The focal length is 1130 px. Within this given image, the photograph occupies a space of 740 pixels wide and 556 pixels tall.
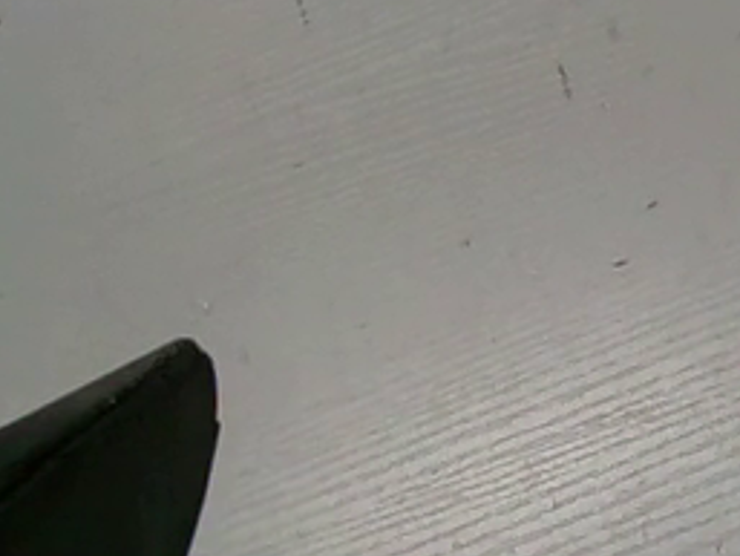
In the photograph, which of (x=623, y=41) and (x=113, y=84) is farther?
(x=113, y=84)

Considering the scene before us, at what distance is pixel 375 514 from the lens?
1.162ft

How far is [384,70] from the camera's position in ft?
1.322

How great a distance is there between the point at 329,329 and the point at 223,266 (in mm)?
47

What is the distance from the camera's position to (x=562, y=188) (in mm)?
367

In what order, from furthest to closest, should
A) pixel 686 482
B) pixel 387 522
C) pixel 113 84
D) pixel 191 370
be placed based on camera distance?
1. pixel 113 84
2. pixel 387 522
3. pixel 686 482
4. pixel 191 370

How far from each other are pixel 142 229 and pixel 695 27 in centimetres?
20.5

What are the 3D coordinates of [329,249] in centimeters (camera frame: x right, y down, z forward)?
(-1.2, -1.0, 38.7)

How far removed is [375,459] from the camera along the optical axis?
14.15 inches

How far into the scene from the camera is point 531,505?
0.339 meters

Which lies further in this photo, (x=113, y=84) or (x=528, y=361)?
(x=113, y=84)

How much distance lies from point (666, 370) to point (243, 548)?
14.3 cm

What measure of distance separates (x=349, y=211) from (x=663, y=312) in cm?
11.3

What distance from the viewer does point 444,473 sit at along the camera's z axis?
0.351m

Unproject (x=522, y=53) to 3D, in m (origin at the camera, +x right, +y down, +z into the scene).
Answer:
(0.053, -0.078, 0.388)

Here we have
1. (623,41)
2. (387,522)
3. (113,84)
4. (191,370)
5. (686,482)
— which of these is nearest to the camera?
(191,370)

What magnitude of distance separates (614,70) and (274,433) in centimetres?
16.4

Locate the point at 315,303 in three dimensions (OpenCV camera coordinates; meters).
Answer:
(-0.017, 0.009, 0.383)

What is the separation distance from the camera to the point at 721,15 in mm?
368

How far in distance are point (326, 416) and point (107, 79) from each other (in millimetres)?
160

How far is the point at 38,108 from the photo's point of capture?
44.5cm

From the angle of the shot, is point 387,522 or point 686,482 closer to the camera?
point 686,482

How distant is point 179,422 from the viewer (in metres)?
0.142
